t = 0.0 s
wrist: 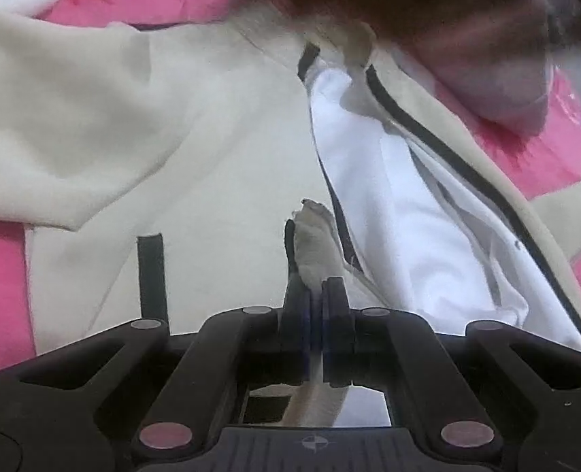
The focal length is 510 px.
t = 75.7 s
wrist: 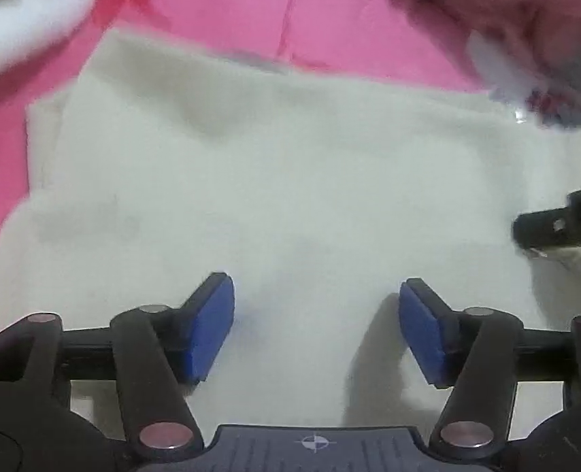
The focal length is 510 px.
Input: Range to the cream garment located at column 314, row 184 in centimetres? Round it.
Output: 22
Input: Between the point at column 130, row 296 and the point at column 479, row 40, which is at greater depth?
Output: point at column 479, row 40
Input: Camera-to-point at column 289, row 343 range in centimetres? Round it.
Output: 18
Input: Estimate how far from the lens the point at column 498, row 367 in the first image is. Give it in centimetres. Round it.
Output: 8
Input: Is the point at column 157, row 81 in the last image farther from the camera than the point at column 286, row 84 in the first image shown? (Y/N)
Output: N.
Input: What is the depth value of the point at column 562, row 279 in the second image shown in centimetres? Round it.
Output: 22
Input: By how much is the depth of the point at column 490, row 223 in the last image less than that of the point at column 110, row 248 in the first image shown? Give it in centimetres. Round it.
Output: 5
